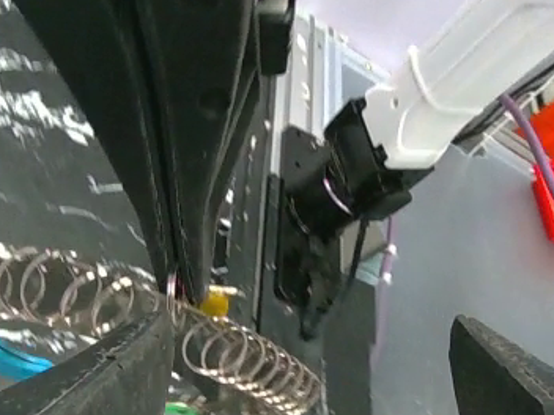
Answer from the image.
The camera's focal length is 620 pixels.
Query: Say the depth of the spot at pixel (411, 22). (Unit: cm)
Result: about 76.8 centimeters
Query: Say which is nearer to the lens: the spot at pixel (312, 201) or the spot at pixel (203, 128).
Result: the spot at pixel (203, 128)
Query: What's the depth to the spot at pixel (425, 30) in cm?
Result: about 77.6 centimeters
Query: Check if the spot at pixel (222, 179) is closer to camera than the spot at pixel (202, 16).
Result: no
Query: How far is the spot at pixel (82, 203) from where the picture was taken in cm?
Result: about 47.1 centimeters
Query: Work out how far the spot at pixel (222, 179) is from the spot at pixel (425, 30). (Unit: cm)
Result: about 64.0 centimeters
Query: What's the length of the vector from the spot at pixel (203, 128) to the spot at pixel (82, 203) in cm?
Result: about 33.4 centimeters
